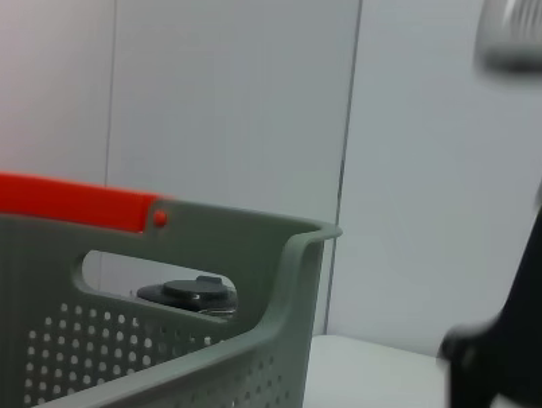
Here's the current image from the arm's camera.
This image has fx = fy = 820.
Where along the depth axis is point (410, 12), counting from the camera?
Answer:
about 35.1 inches
closest to cam between point (428, 108) and point (256, 393)?
Answer:
point (256, 393)
How far is point (271, 178) from me, looking through this camera?
Answer:
about 31.6 inches
What is the distance between the camera and point (244, 182)?
Answer:
about 30.0 inches
Between point (213, 263) and point (472, 243), what's closest to the camera?
Answer:
point (213, 263)
Now find how far point (271, 178) is from point (472, 243).
Answer:
about 9.4 inches
